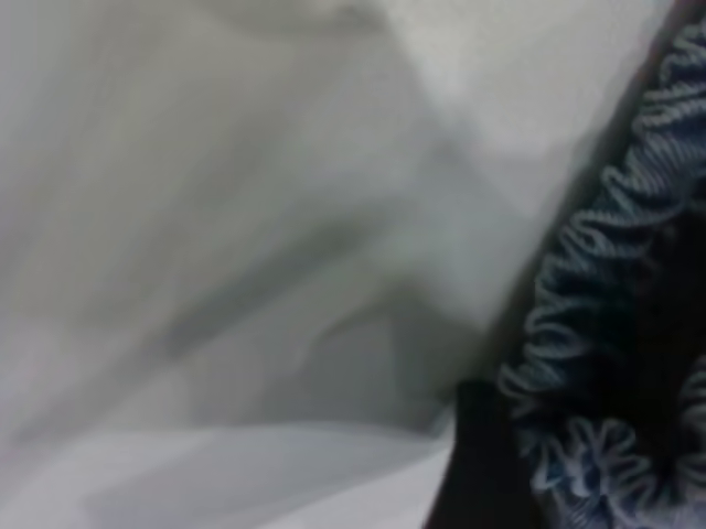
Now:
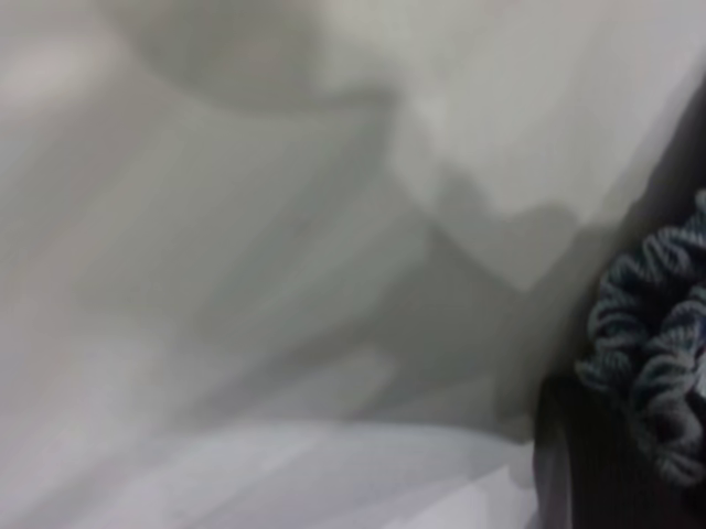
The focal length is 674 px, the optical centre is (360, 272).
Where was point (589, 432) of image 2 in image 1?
on the gripper
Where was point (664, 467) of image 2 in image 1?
on the gripper
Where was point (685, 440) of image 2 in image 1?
on the gripper
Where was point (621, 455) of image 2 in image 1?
on the gripper
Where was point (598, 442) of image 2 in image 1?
on the gripper
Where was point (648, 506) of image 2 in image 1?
on the gripper
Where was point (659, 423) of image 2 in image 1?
on the gripper
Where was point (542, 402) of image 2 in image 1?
on the gripper
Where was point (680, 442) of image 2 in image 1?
on the gripper
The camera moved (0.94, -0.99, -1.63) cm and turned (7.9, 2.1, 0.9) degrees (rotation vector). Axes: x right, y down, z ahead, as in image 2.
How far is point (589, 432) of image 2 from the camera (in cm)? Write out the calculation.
Match in image 1: it moves with the camera, so can't triangulate
Depth ≈ 10.3 cm
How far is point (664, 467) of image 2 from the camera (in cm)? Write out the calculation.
Match in image 1: it moves with the camera, so can't triangulate
Depth ≈ 10.1 cm
